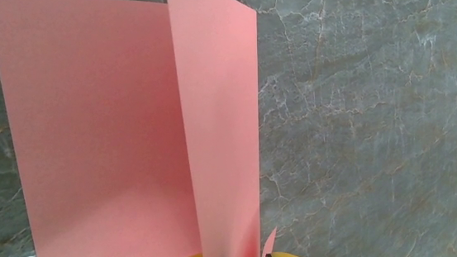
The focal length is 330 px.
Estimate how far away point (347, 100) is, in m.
0.192
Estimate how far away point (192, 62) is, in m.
0.121
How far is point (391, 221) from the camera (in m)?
0.257
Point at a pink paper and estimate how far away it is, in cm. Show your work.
Position in the image: (88, 67)
Opposite edges: (15, 150), (181, 117)
Apparent size = √((181 − 15)² + (150 − 117)²) = 169 px
True size ≈ 5.5 cm
Distance = focal length × true size ÷ apparent size = 330 × 5.5 ÷ 169 = 10.7 cm
